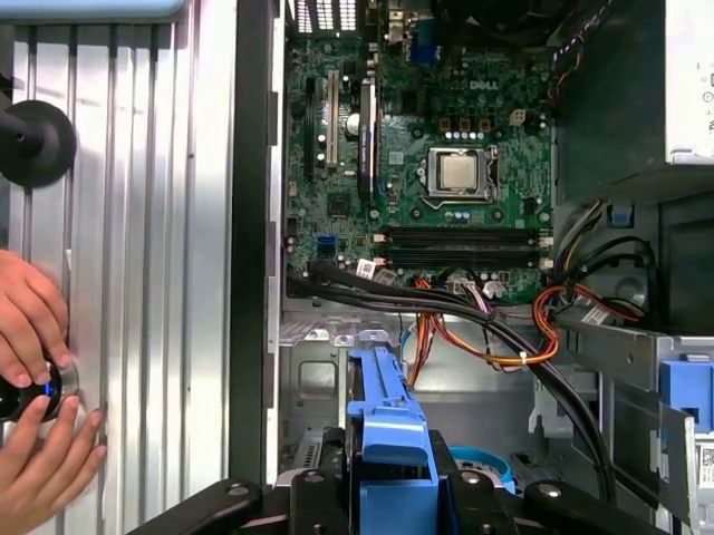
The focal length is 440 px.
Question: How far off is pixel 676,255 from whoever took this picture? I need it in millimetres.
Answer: 394 mm

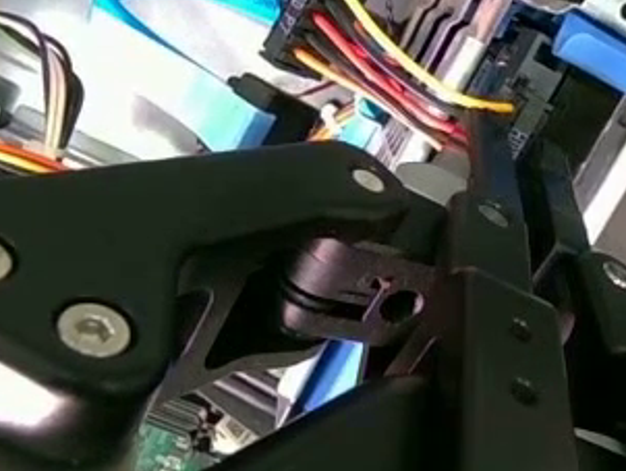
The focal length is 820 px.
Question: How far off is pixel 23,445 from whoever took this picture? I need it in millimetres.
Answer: 74 mm

